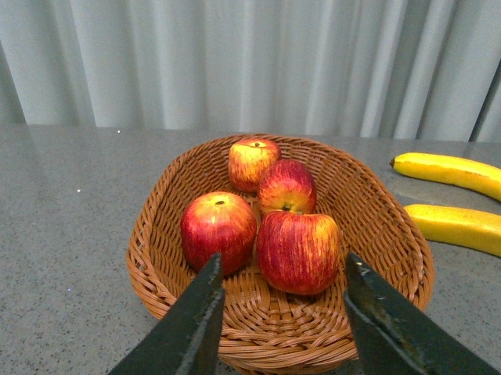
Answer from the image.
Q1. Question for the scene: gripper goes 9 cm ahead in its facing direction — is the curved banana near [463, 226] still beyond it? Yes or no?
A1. yes

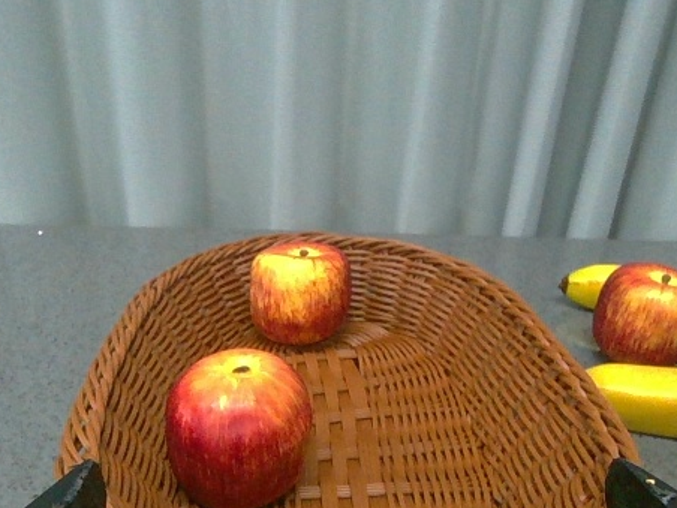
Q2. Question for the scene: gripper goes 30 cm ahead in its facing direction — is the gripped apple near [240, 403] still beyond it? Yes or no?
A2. no

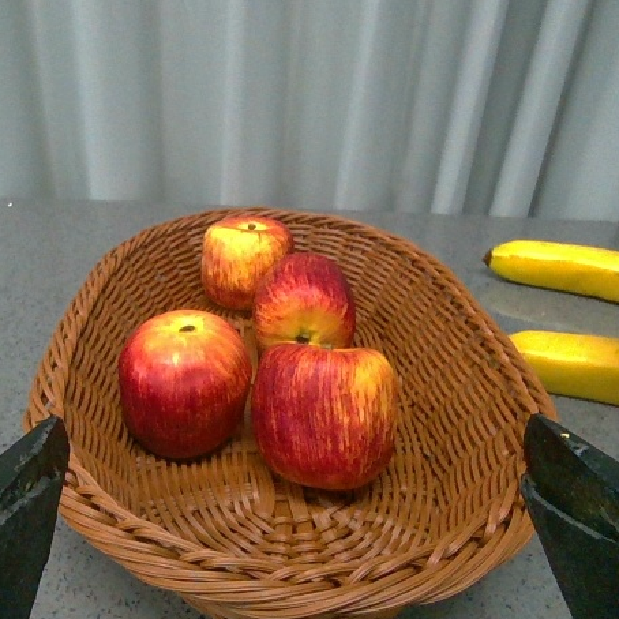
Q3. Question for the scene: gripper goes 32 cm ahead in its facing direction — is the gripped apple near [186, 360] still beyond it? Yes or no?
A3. no

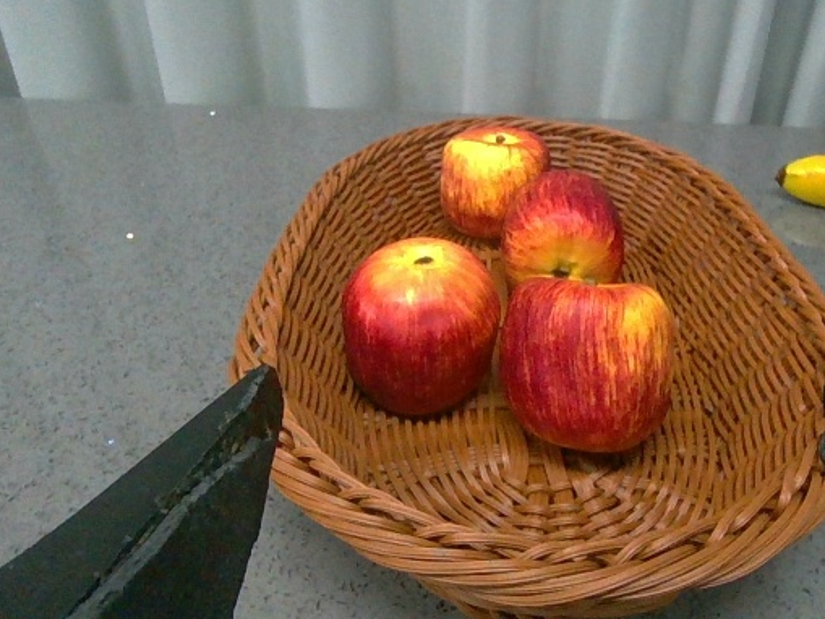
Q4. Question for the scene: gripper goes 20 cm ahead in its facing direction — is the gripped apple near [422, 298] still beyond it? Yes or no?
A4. no

